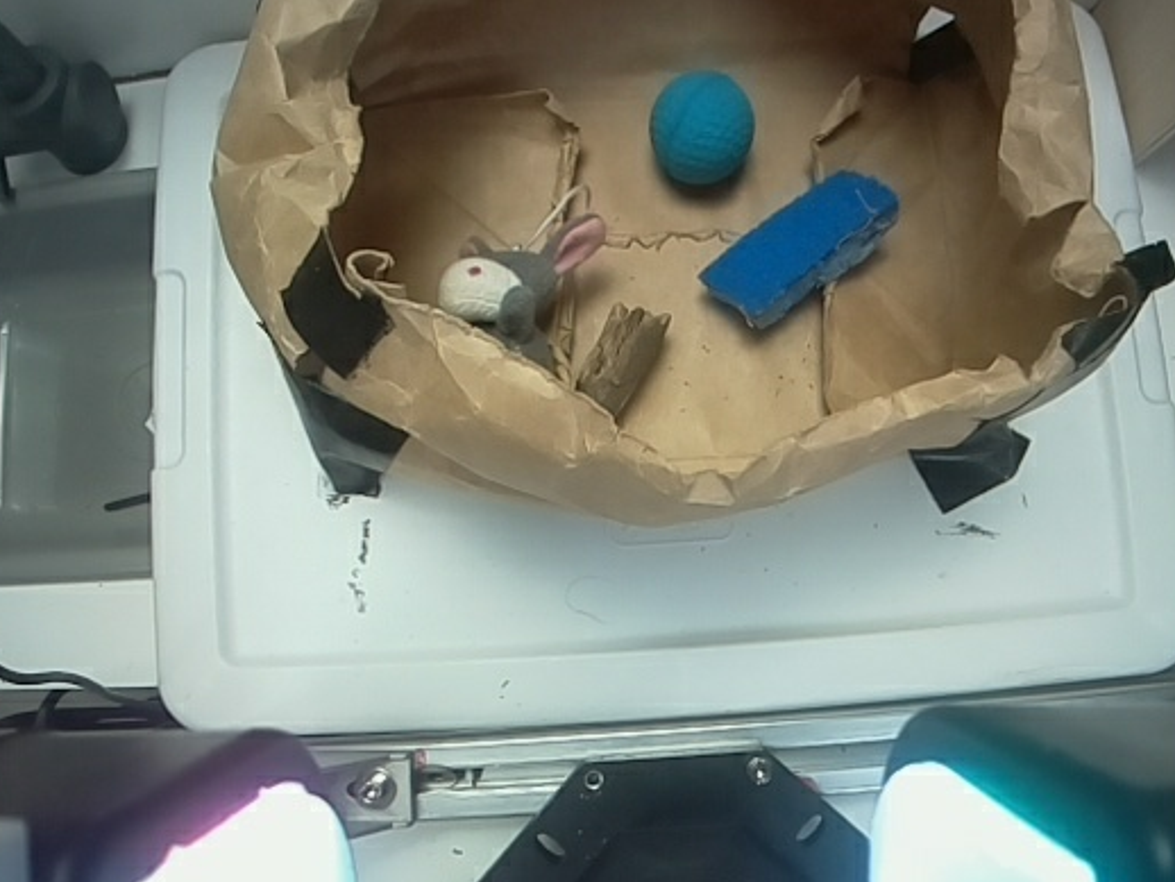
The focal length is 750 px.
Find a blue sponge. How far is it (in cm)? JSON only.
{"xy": [804, 243], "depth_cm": 27.1}
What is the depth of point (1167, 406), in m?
0.289
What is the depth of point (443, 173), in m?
0.302
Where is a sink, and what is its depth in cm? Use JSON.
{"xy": [7, 388], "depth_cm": 32.0}
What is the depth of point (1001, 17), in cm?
20.2
